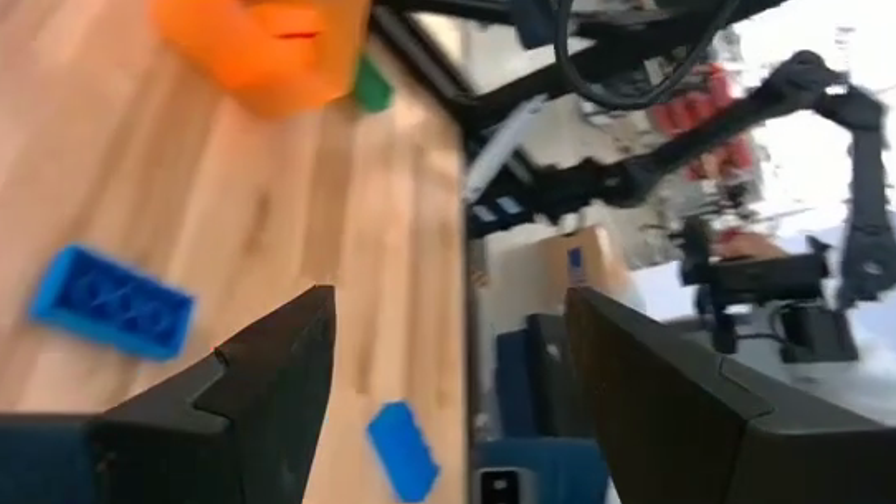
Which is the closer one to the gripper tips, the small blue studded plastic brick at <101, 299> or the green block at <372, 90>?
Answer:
the small blue studded plastic brick
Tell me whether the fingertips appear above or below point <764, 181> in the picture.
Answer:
below
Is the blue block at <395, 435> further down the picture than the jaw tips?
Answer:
yes
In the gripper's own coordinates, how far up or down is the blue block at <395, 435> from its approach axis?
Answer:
down 23.6 cm
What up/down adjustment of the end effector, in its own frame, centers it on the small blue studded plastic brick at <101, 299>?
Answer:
down 6.0 cm
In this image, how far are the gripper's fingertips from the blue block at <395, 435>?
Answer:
32.9 cm
